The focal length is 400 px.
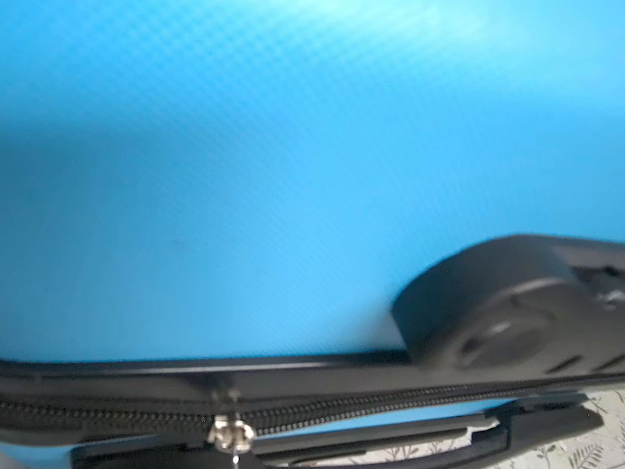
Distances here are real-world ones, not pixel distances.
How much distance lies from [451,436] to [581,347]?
0.092m

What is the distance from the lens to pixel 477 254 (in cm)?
7.9

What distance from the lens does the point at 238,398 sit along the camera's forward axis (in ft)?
0.312

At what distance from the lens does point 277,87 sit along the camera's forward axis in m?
0.051

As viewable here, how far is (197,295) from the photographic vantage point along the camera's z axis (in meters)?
0.069

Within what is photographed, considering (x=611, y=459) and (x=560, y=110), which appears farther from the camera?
(x=611, y=459)

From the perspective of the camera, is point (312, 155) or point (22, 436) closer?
point (312, 155)

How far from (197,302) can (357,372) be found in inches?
1.90

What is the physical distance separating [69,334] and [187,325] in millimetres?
24

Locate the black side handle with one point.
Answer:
(371, 463)

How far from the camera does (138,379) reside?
80 millimetres

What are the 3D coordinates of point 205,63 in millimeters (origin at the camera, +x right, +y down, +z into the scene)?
(-13, -19, 47)

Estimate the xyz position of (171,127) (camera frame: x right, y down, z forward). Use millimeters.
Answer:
(-18, -13, 49)

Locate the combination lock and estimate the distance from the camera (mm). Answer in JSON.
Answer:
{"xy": [557, 310], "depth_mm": 83}

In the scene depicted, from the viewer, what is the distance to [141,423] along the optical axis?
0.090 meters

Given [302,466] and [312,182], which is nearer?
[312,182]

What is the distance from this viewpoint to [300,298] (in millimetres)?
77

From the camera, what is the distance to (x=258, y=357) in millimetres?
90

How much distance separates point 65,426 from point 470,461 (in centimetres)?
15.5
